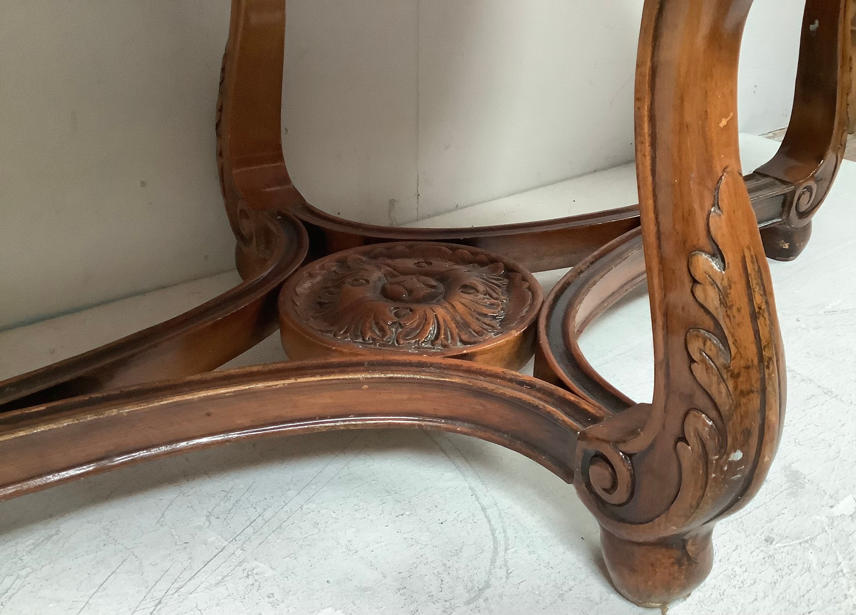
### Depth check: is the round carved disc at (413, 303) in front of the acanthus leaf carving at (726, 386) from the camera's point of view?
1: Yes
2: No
2: No

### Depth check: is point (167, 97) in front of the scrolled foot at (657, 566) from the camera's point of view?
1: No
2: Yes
1: No

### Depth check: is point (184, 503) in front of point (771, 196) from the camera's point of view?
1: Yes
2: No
1: Yes

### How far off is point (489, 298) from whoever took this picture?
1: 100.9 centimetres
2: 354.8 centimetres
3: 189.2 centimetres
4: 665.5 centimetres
1: 100.9 centimetres

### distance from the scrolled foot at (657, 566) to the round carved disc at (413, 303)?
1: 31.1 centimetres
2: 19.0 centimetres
1: 31.1 centimetres

